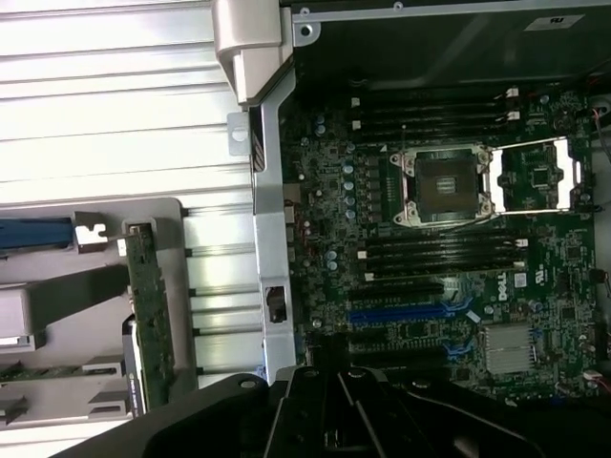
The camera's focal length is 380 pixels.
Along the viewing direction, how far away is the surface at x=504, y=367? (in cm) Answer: Approximately 35 centimeters
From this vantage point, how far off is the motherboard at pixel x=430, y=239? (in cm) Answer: Approximately 35 centimeters
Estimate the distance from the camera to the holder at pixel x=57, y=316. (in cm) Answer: Approximately 25 centimeters
